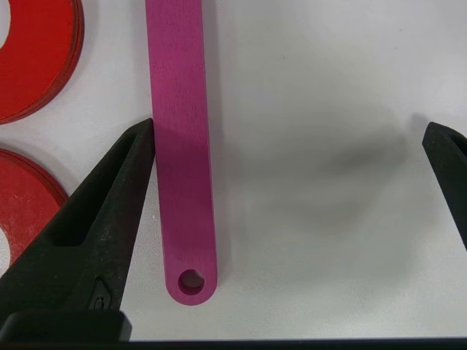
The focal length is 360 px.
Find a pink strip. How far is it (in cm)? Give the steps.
Position in the image: (180, 129)
Edges: (154, 130), (208, 126)
Size in the image = sqrt((208 - 154)^2 + (130 - 126)^2) = 54 px
Actual size ≈ 1.7 cm
Distance = focal length * actual size / size in the image = 360 * 1.7 / 54 = 11.3 cm
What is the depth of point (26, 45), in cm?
11.5
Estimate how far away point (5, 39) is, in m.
0.122
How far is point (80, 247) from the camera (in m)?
0.074
